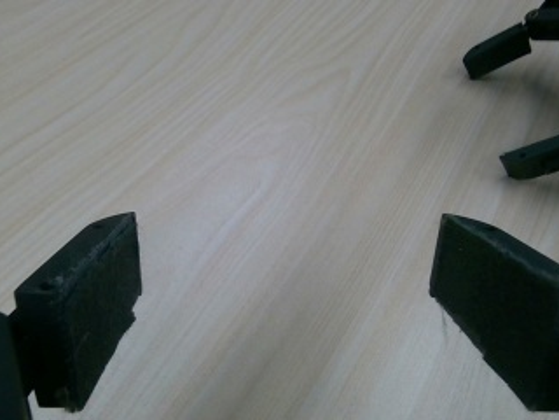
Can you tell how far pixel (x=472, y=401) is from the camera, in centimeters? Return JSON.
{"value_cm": 17.7}

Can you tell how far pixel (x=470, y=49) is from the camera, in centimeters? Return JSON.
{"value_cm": 29.0}

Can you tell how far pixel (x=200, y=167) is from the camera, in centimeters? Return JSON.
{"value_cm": 23.0}

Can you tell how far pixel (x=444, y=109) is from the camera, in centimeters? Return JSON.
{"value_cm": 28.1}

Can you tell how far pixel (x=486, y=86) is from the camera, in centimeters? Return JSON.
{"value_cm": 29.9}

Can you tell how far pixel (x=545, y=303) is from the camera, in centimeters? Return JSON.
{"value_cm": 7.0}

